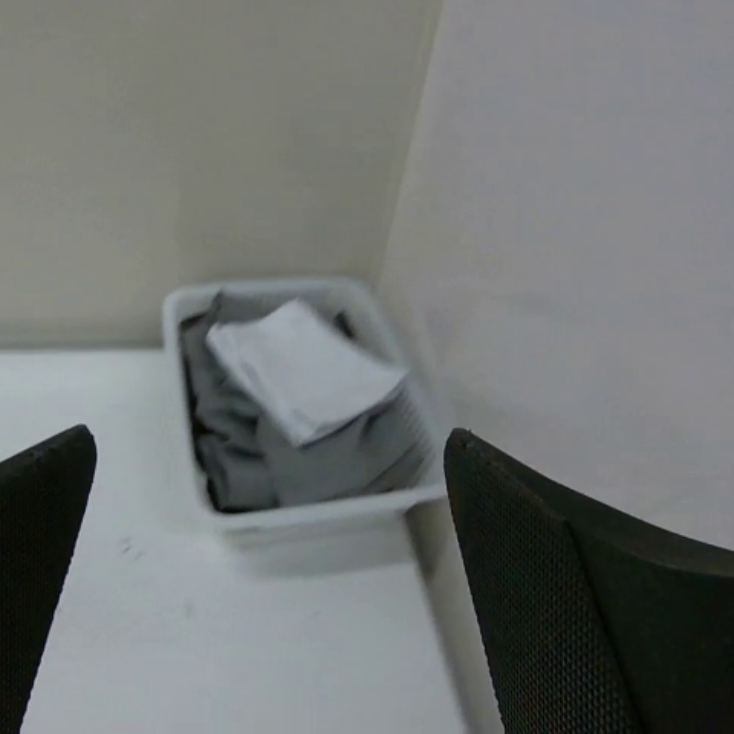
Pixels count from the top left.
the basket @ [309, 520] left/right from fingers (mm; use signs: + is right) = 20
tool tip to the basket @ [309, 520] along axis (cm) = 15.5
